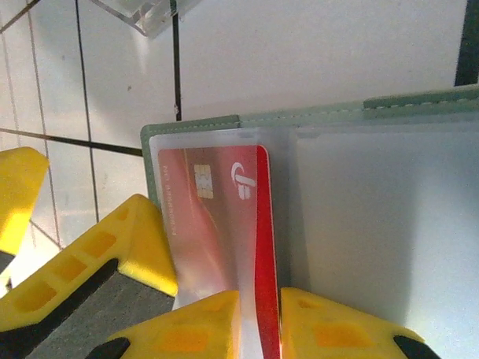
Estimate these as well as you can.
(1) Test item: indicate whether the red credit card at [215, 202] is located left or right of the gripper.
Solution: left
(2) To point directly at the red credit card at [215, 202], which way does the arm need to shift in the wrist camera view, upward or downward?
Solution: up
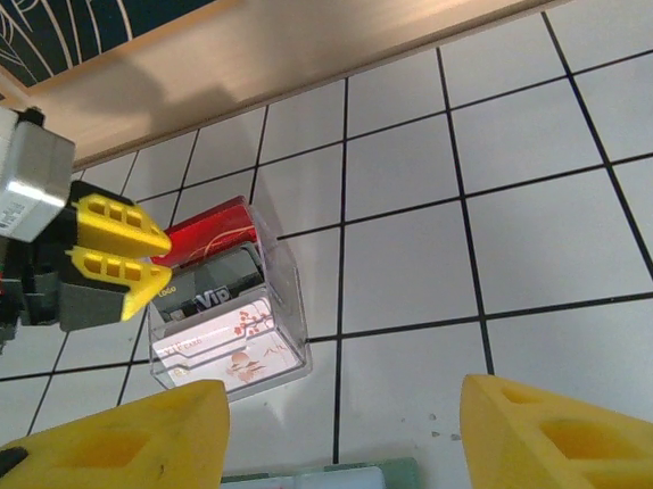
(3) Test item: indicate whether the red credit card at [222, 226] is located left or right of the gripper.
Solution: left
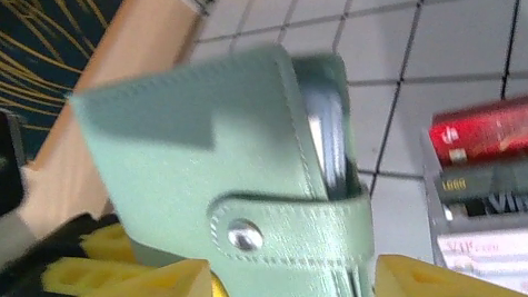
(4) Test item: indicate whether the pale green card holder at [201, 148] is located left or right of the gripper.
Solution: left
